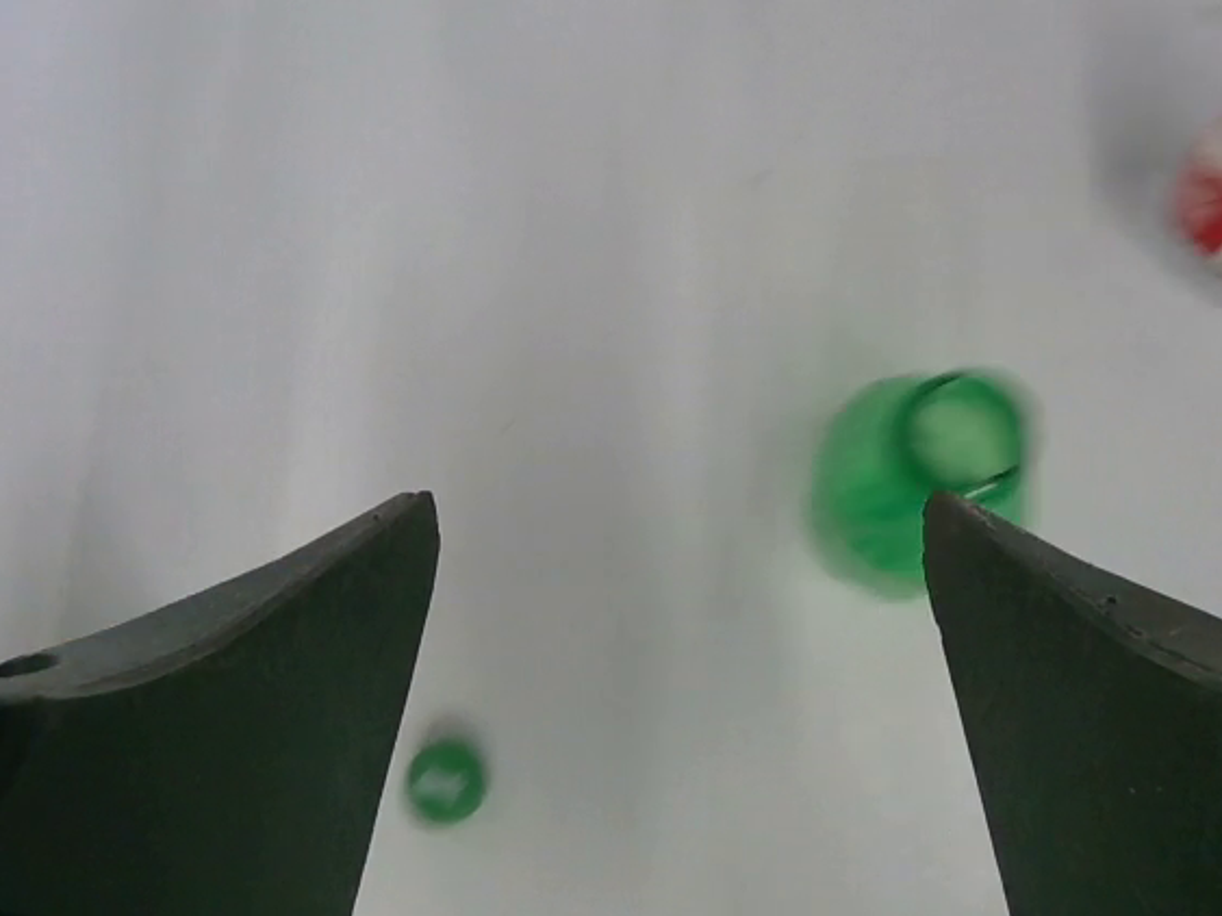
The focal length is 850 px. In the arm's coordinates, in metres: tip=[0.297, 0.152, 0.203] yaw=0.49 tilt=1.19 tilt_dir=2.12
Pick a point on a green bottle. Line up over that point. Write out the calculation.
Green bottle: pixel (912, 439)
Spot straight below the gripper: (757, 603)
Offset right in the image ≈ 0.046 m
Offset up in the image ≈ 0.023 m
Image right, in the arm's axes = (cos(yaw), sin(yaw)) = (cos(0.49), sin(0.49)) = (0.882, 0.471)
Image up, in the arm's axes = (-sin(yaw), cos(yaw)) = (-0.471, 0.882)
Move = offset right × image right + offset up × image up = 0.046 × (0.882, 0.471) + 0.023 × (-0.471, 0.882) = (0.030, 0.042) m
Goal = tip + move = (0.297, 0.152) + (0.030, 0.042) = (0.327, 0.194) m
Length of the move = √(0.030² + 0.042²) = 0.052 m
Lined up before moving (within 0.02 m)? 0.052 ≥ 0.02, so no
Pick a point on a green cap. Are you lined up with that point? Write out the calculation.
Green cap: pixel (448, 786)
Spot straight below the gripper: (757, 603)
Offset right in the image ≈ -0.116 m
Offset up in the image ≈ -0.067 m
Image right, in the arm's axes = (cos(yaw), sin(yaw)) = (cos(0.49), sin(0.49)) = (0.882, 0.471)
Image up, in the arm's axes = (-sin(yaw), cos(yaw)) = (-0.471, 0.882)
Move = offset right × image right + offset up × image up = -0.116 × (0.882, 0.471) + (-0.067) × (-0.471, 0.882) = (-0.071, -0.114) m
Goal = tip + move = (0.297, 0.152) + (-0.071, -0.114) = (0.226, 0.038) m
Length of the move = √((-0.071)² + (-0.114)²) = 0.134 m
Lined up (within 0.02 m)? 0.134 ≥ 0.02, so no
